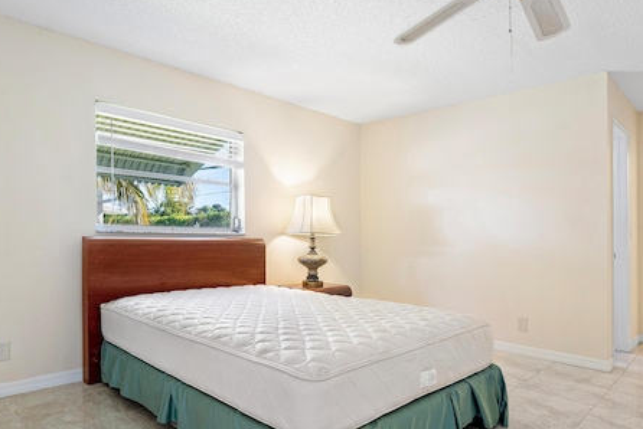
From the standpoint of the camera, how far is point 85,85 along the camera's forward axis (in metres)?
3.01

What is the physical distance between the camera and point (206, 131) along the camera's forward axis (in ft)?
12.2

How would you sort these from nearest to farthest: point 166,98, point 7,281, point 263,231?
point 7,281 < point 166,98 < point 263,231

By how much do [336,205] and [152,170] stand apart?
2130 mm

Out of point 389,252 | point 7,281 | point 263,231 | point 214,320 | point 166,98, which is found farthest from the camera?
point 389,252

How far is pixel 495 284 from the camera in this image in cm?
416

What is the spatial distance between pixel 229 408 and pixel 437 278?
3171 mm

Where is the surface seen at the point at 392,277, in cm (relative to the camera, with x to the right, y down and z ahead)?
(78, 69, 490)

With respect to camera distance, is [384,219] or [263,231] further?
[384,219]

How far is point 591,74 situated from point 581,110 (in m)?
0.28

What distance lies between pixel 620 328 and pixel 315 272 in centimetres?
286

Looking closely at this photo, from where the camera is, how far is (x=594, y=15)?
2662 mm

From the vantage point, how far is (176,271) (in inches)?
129

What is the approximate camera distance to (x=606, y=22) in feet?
9.01

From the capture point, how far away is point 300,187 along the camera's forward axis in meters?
4.53

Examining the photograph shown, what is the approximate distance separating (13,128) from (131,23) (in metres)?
0.99

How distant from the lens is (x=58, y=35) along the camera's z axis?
9.47 ft

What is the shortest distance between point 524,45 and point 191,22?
7.31 feet

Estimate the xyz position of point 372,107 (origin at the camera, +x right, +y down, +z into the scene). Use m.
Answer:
(0.51, -1.09, 4.55)

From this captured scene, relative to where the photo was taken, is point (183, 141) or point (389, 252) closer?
point (183, 141)

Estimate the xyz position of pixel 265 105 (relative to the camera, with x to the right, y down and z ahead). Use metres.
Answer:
(-0.54, -1.04, 4.21)

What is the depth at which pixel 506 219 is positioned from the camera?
4.12 metres

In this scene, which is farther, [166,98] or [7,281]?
[166,98]
